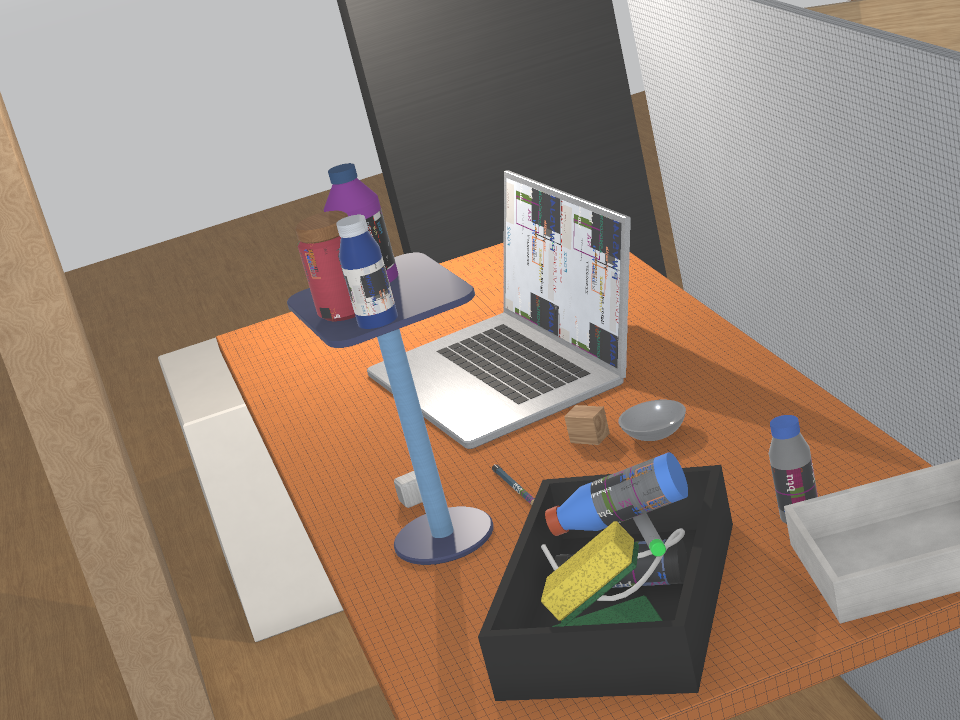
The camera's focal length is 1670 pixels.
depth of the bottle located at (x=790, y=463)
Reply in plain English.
The range from the camera to the bottle located at (x=790, y=463) is 1.8 m.
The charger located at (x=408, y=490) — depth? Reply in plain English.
The camera sees the charger located at (x=408, y=490) at a depth of 2.0 m.
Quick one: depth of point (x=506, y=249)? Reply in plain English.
The z-distance from the camera to point (x=506, y=249) is 2.5 m.
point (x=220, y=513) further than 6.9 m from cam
No.
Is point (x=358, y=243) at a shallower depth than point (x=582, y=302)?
Yes.
